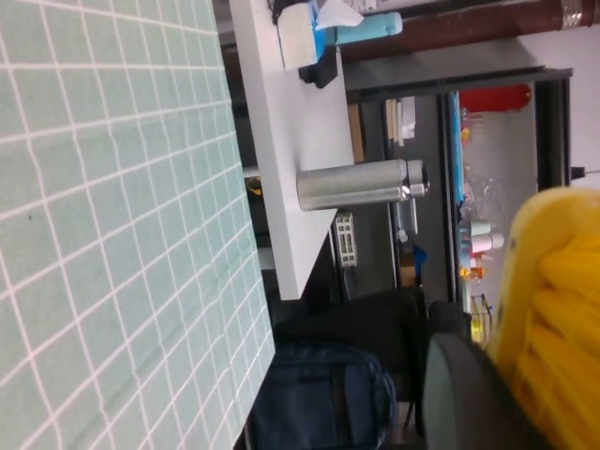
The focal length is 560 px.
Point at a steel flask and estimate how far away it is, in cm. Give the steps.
Position in the image: (362, 184)
Edges: (297, 191), (426, 176)
Span in pixels = √((426 − 297)² + (191 − 176)²) = 130 px
Physical span ≈ 23.8 cm
Distance from the camera = focal length × physical span / span in pixels = 560 × 23.8 / 130 = 102.5 cm
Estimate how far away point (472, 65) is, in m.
2.621
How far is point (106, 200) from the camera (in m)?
0.410
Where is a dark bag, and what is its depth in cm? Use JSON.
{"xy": [323, 395], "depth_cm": 155.9}
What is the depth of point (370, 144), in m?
2.594
